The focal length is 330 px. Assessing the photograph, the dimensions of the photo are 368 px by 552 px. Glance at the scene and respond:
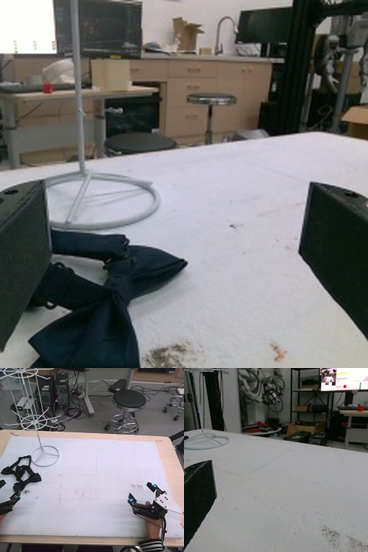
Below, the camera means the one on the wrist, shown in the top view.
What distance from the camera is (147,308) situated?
19.2 cm

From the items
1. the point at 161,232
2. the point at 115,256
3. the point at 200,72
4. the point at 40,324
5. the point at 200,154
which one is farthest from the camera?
the point at 200,72

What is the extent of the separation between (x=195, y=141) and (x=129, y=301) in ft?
10.356

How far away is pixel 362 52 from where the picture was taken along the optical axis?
3.518 meters

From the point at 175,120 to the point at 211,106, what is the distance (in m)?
0.918

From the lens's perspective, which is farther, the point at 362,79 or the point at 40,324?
the point at 362,79

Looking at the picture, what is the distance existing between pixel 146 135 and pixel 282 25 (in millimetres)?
2432

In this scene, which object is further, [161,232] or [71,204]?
[71,204]

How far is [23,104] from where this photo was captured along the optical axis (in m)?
2.417

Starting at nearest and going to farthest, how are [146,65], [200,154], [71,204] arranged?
[71,204] < [200,154] < [146,65]

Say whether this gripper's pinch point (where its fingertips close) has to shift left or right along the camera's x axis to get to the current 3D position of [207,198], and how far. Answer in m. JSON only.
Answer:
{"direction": "right", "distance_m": 0.028}

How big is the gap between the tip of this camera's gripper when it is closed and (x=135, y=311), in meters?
0.103

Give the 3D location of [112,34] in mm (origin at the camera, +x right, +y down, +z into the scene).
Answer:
(-408, -851, 1854)

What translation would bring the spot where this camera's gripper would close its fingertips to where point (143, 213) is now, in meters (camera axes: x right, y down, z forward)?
(-0.033, 0.020, 0.190)

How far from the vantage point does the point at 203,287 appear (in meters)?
0.216

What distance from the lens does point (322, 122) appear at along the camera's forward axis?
3830 millimetres

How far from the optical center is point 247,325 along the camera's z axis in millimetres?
188

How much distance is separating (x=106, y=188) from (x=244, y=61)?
3.299 m

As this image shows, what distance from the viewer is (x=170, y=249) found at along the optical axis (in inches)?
10.13

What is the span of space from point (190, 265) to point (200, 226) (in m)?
0.063

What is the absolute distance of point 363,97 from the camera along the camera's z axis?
169.92 inches

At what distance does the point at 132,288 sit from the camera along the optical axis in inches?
7.73

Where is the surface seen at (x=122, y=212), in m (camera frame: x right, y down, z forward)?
(-0.059, 0.027, 0.311)

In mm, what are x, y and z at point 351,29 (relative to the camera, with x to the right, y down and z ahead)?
(1473, -1369, 3143)

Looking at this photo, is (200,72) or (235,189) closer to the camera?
(235,189)

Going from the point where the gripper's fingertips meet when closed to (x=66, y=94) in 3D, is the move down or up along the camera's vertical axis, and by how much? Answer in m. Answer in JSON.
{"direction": "up", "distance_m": 0.397}

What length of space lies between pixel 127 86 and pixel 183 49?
5.488 ft
